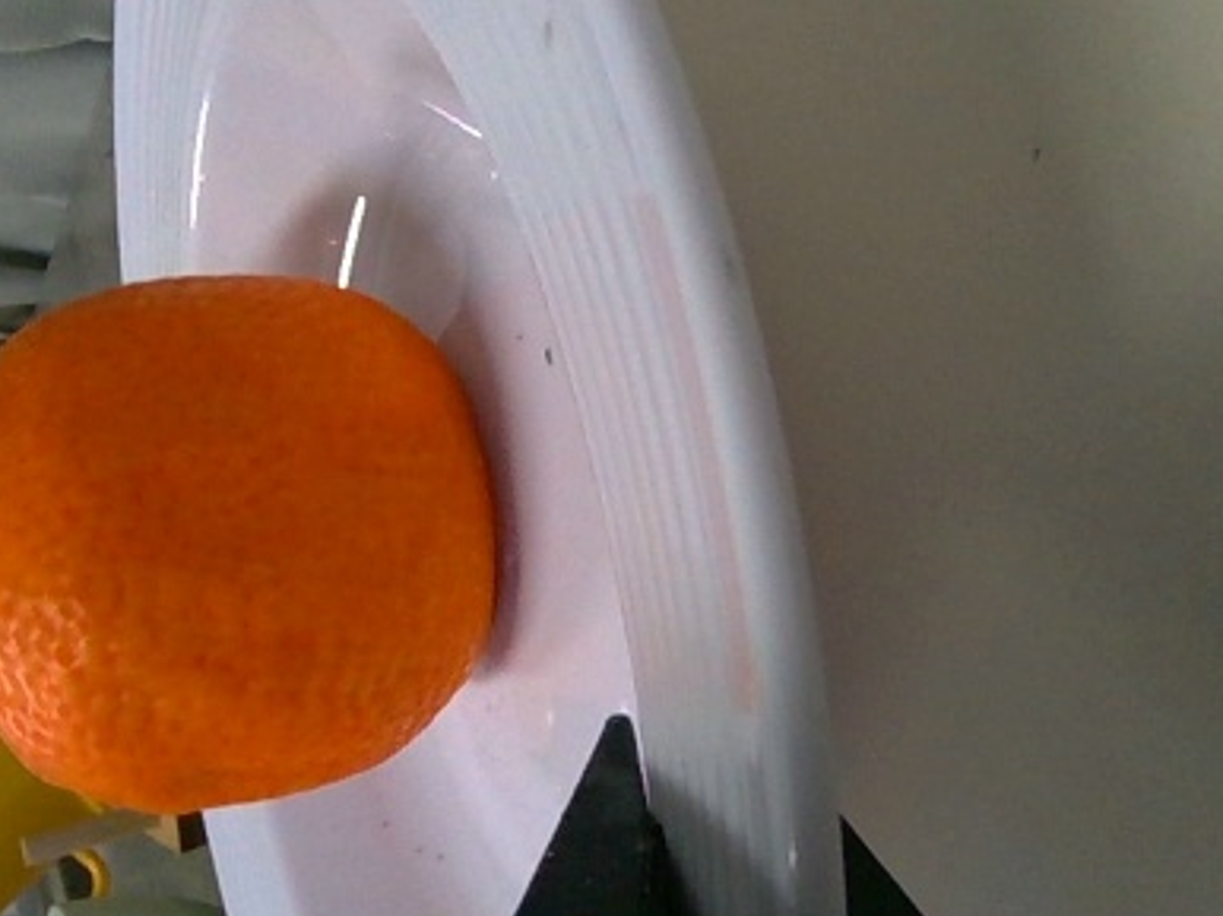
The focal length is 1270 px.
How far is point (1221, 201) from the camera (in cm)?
7.9
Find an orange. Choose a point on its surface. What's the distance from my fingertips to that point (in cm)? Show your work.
Where the fingertips would meet: pixel (649, 752), depth ≈ 10.0 cm
Orange: pixel (213, 492), depth ≈ 13.7 cm
Ahead = object depth − fingertip depth = 13.7 − 10.0 = 3.7 cm
Right of the fingertips ≈ -4.4 cm
Down from the fingertips ≈ -2.0 cm
Straight-line distance = √(ahead² + right² + down²) = √(3.7² + (-4.4)² + (-2.0)²) = 6.1 cm
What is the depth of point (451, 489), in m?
0.153
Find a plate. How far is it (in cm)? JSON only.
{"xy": [403, 90], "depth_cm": 15.7}
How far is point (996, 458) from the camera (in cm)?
9.9
